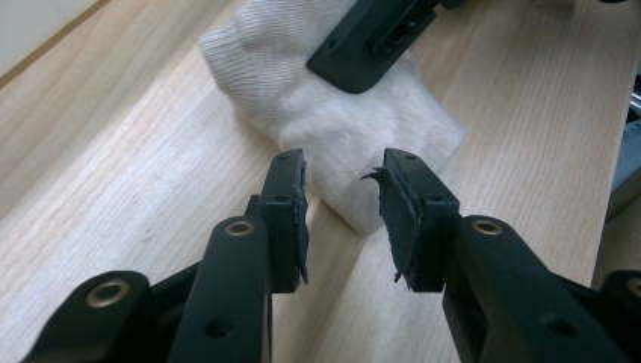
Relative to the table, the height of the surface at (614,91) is 0.000 meters.
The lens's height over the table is 0.121 meters.
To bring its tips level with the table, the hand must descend 0.022 meters.
